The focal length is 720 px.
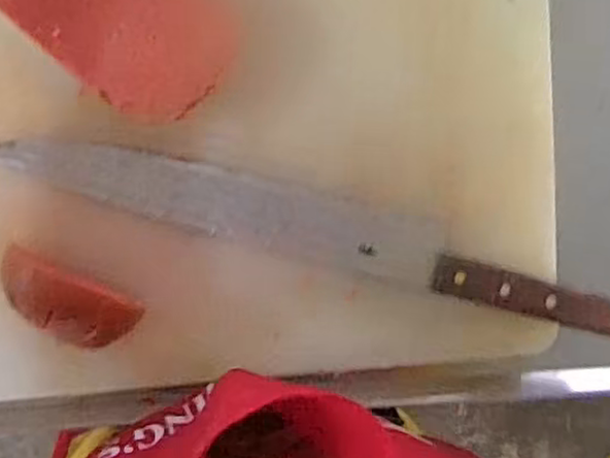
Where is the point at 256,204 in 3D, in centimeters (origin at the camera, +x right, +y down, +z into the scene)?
(-3.1, -1.5, 45.2)

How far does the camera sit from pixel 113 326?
43.4cm

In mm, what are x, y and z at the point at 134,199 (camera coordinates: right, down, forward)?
(-106, -18, 446)

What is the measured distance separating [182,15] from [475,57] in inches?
7.37

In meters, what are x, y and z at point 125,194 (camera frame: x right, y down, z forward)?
(-0.111, -0.021, 0.445)

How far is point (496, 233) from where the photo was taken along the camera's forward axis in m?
0.472

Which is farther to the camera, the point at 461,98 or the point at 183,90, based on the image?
the point at 461,98

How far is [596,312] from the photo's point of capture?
476 millimetres

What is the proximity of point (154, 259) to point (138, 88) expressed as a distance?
11.3cm

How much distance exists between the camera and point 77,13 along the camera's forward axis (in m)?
0.391

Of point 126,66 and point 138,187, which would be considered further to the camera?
point 138,187

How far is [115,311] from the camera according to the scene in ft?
1.414

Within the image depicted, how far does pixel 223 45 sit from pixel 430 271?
19.5cm

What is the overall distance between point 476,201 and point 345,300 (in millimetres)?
108

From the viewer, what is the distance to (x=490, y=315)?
47.8 cm

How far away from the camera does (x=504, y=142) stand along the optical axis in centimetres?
46.9

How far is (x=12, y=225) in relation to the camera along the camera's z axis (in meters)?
0.440

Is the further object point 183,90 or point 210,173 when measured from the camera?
point 210,173

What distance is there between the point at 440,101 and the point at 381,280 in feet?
0.398

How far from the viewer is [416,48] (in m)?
0.456

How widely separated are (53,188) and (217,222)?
102 millimetres
